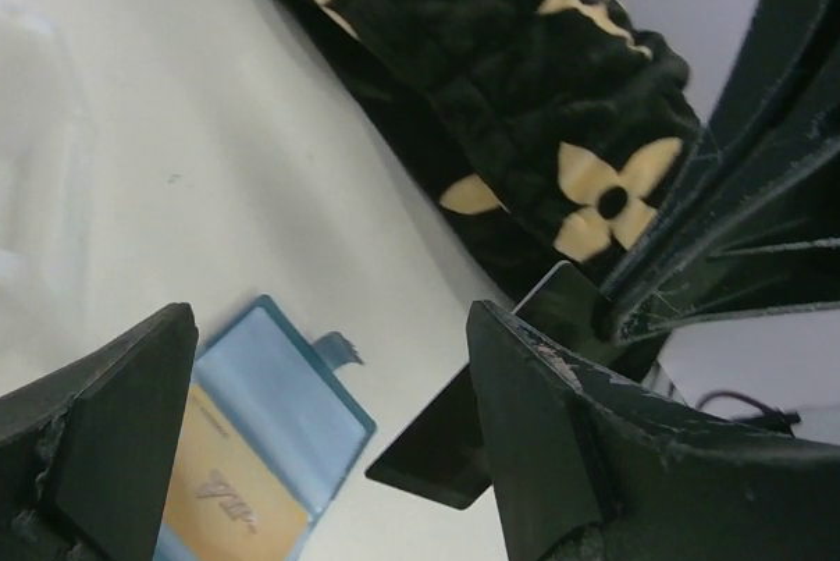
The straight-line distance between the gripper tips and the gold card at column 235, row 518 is 15.7 centimeters.
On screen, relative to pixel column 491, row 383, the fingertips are higher.
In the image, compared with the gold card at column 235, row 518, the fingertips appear higher.
